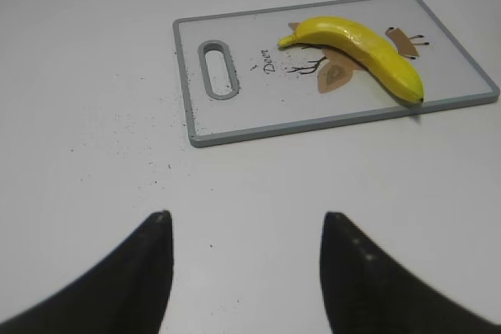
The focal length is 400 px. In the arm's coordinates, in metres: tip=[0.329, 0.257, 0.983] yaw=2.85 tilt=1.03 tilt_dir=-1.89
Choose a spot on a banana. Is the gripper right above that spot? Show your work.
Banana: at (348, 35)
Going straight down, the gripper lands: below the picture
Offset right in the picture ≈ 0.135 m
Offset up in the picture ≈ 0.349 m
Picture right, in the arm's axes = (cos(yaw), sin(yaw)) = (cos(2.85), sin(2.85)) = (-0.958, 0.287)
Picture up, in the arm's axes = (-sin(yaw), cos(yaw)) = (-0.287, -0.958)
Move = offset right × picture right + offset up × picture up = 0.135 × (-0.958, 0.287) + 0.349 × (-0.287, -0.958) = (-0.229, -0.296) m
New position = tip + move = (0.329, 0.257) + (-0.229, -0.296) = (0.100, -0.039) m
Distance to move = √((-0.229)² + (-0.296)²) = 0.374 m
Lined up (within 0.02 m)? 0.374 ≥ 0.02, so no
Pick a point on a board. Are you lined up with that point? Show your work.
Board: at (249, 89)
Going straight down, the gripper lands: below the picture
Offset right in the picture ≈ 0.018 m
Offset up in the picture ≈ 0.286 m
Picture right, in the arm's axes = (cos(yaw), sin(yaw)) = (cos(2.85), sin(2.85)) = (-0.958, 0.287)
Picture up, in the arm's axes = (-sin(yaw), cos(yaw)) = (-0.287, -0.958)
Move = offset right × picture right + offset up × picture up = 0.018 × (-0.958, 0.287) + 0.286 × (-0.287, -0.958) = (-0.099, -0.269) m
New position = tip + move = (0.329, 0.257) + (-0.099, -0.269) = (0.230, -0.012) m
Distance to move = √((-0.099)² + (-0.269)²) = 0.287 m
Lined up (within 0.02 m)? 0.287 ≥ 0.02, so no
